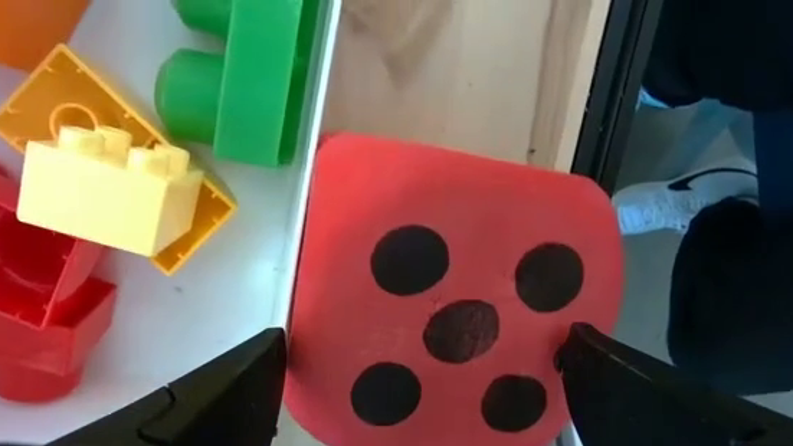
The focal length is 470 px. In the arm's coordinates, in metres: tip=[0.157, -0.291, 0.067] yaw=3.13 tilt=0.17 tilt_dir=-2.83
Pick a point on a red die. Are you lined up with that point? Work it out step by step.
Red die: pixel (455, 338)
Going straight down, the gripper lands at: (422, 344)
Offset right in the image ~ 0.007 m
Offset up in the image ~ 0.003 m
Image right, in the arm's axes = (cos(yaw), sin(yaw)) = (cos(3.13), sin(3.13)) = (-1.000, 0.012)
Image up, in the arm's axes = (-sin(yaw), cos(yaw)) = (-0.012, -1.000)
Move = offset right * image right + offset up * image up = 0.007 * (-1.000, 0.012) + 0.003 * (-0.012, -1.000) = (-0.007, -0.003) m
New position = tip + move = (0.157, -0.291) + (-0.007, -0.003) = (0.150, -0.294) m
Distance to move = sqrt((-0.007)**2 + (-0.003)**2) = 0.008 m
Lined up (within 0.02 m)? 0.008 < 0.02, so yes
